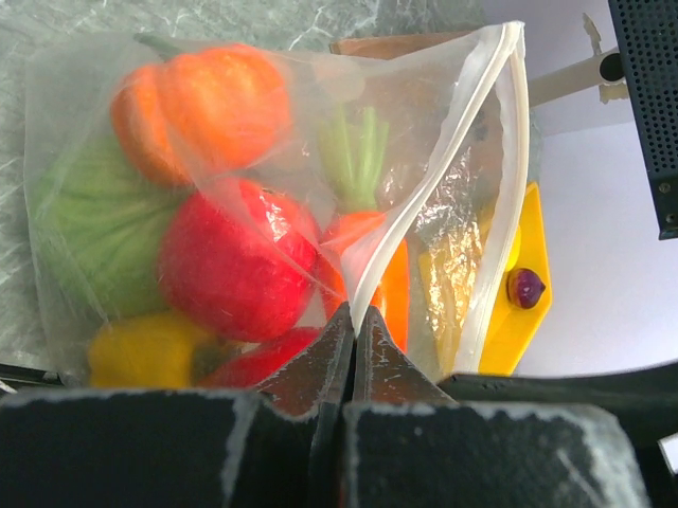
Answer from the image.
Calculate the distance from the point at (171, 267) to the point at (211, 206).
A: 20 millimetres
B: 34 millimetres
B

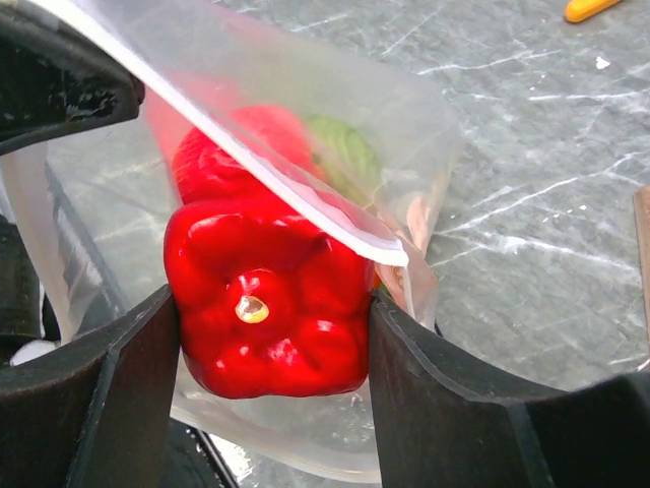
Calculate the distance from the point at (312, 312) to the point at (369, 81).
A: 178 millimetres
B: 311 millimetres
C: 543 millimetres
B

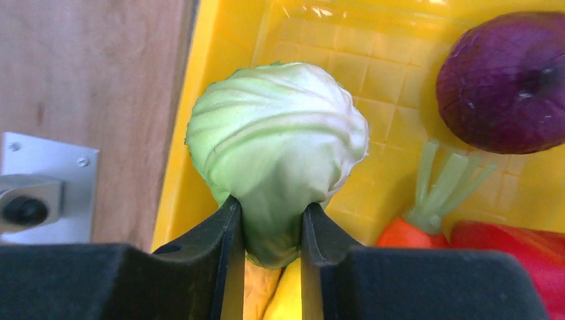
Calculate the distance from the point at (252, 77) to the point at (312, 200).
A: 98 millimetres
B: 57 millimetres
B

